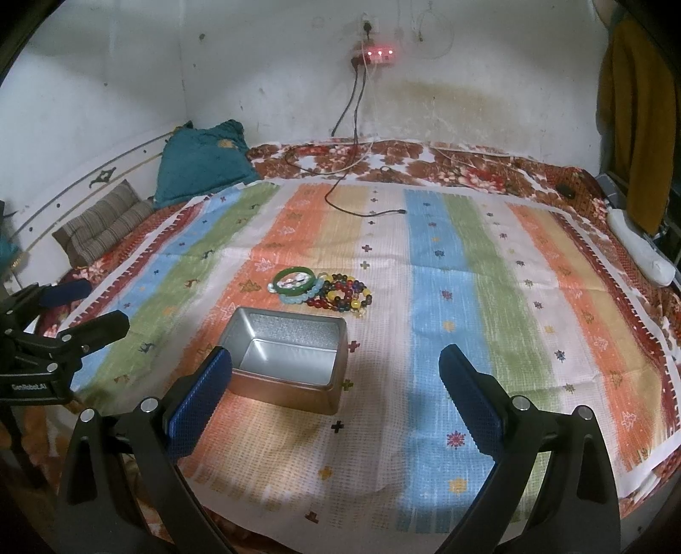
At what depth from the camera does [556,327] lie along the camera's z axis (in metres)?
0.324

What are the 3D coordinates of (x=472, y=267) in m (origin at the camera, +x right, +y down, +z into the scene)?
(0.246, -0.021, 0.445)

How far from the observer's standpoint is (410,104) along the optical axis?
86.3 centimetres

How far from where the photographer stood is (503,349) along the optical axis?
0.311 metres

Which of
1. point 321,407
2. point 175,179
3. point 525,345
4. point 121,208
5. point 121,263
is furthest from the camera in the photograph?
point 175,179

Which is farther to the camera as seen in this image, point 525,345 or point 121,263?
point 121,263

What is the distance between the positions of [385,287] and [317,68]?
990 millimetres

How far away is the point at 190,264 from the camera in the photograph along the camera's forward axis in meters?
0.497

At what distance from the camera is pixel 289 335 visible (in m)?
0.330

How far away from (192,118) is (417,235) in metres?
1.323

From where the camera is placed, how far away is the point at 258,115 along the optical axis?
1009 millimetres

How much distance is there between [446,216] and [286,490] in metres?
0.638

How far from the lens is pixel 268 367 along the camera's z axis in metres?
0.316

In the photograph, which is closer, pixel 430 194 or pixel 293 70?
pixel 430 194

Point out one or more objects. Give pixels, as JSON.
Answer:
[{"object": "green bangle", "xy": [293, 281]}]

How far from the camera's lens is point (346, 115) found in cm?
95.1

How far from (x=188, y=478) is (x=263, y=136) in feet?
4.196

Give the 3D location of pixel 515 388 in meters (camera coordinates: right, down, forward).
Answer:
(0.227, 0.142, 0.261)
